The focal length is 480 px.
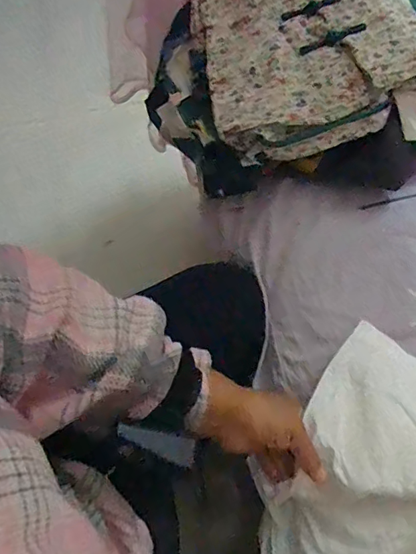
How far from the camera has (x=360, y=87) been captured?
1.712 ft

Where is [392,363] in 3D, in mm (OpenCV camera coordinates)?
(200, 93, 521)

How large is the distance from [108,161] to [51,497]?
100.3cm

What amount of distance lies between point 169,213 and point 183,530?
820 millimetres

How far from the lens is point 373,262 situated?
1.889 ft

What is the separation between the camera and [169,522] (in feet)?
1.759

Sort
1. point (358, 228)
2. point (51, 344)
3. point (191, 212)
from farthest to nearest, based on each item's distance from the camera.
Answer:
point (191, 212), point (358, 228), point (51, 344)

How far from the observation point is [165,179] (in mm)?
1210

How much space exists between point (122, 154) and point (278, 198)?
0.682 m

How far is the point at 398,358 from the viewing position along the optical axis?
523 millimetres

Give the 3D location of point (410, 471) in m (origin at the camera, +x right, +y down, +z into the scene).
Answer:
(0.193, 0.183, 0.466)

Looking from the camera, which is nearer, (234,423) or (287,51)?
(234,423)

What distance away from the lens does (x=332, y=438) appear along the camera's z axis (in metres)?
0.498

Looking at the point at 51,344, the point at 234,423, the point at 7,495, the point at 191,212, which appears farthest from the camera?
the point at 191,212

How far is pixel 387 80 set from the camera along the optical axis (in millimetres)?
504

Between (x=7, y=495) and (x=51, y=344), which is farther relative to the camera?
(x=51, y=344)

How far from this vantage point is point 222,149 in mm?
615

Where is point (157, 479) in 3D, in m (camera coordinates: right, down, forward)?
(-0.050, 0.206, 0.535)

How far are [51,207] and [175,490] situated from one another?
3.045ft

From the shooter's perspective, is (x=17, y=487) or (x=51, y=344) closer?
(x=17, y=487)

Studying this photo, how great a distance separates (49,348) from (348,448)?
304mm

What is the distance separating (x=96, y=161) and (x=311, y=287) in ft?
2.605

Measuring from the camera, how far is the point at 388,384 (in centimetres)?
51.0
